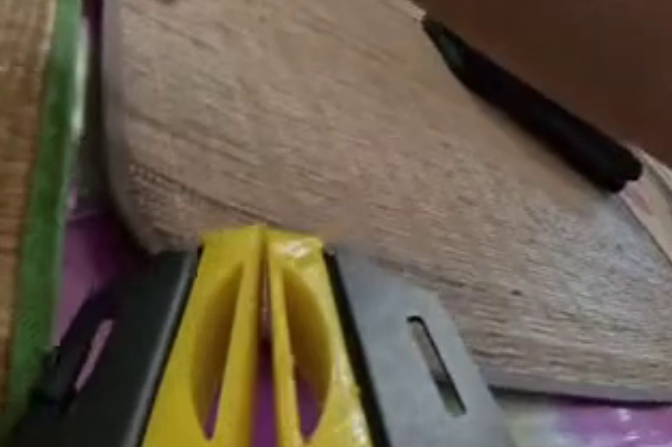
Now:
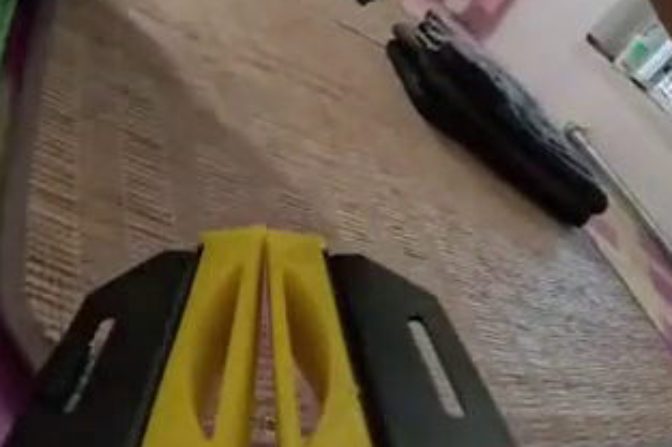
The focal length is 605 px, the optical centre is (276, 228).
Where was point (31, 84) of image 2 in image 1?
[109, 29]
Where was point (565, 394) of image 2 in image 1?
[613, 336]
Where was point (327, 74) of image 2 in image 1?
[373, 41]
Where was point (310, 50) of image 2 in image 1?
[354, 20]
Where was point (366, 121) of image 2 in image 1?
[411, 83]
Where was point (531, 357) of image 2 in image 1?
[580, 300]
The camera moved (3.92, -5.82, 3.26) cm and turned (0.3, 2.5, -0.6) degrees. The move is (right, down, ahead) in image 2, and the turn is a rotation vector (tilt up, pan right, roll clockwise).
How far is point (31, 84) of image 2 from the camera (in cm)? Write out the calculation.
Same point in image 1: (109, 29)
Lens distortion: too large to triangulate
Depth: about 46.6 cm
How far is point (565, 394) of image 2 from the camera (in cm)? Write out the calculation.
Same point in image 1: (613, 336)
Lens distortion: too large to triangulate
Depth: about 64.3 cm
